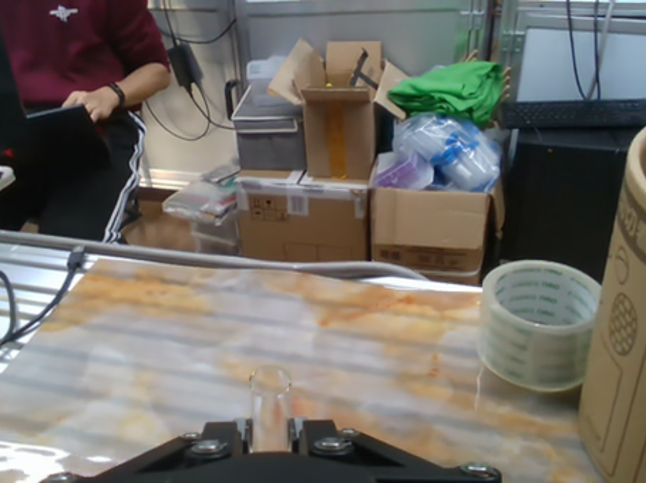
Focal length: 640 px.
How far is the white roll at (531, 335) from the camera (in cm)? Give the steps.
True span ~ 10.9 cm
Opposite edges: (522, 386), (546, 262)
Span in the image = sqrt((546 - 522)**2 + (386 - 262)**2) = 126 px
Depth = focal length * true span / span in the image = 640 * 10.9 / 126 = 55.4 cm
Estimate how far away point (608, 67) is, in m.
1.734
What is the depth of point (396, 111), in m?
1.666
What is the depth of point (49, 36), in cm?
154.8
